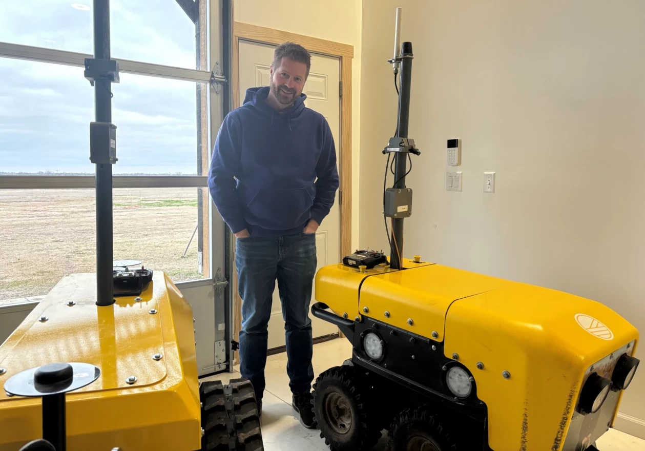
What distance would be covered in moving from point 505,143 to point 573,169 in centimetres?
37

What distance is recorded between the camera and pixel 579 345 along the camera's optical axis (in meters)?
1.15

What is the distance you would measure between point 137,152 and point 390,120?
1.58 metres

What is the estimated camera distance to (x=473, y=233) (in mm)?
2545

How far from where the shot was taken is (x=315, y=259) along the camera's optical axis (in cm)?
221

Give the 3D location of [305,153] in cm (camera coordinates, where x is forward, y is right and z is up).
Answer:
(210, -8, 33)

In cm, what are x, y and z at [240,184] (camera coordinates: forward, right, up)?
(207, -37, 18)

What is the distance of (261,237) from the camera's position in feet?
6.73

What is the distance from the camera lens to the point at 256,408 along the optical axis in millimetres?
941

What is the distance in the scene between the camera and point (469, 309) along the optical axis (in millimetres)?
1317

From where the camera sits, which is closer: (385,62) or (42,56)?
(42,56)

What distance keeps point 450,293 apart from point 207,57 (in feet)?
6.36

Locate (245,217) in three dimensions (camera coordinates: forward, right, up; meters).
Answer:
(2.05, -0.34, 0.04)

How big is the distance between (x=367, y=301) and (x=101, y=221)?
37.4 inches

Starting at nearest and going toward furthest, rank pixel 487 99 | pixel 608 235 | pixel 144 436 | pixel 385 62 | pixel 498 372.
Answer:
pixel 144 436 < pixel 498 372 < pixel 608 235 < pixel 487 99 < pixel 385 62

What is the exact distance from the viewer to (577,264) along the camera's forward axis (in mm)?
2131

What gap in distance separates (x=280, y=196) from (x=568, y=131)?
4.46ft

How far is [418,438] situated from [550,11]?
6.48 feet

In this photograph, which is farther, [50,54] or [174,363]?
[50,54]

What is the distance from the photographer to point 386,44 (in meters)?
3.06

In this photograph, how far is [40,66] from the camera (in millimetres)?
2168

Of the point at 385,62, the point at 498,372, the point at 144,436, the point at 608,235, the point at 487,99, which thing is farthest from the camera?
the point at 385,62

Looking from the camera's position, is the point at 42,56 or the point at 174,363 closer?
the point at 174,363
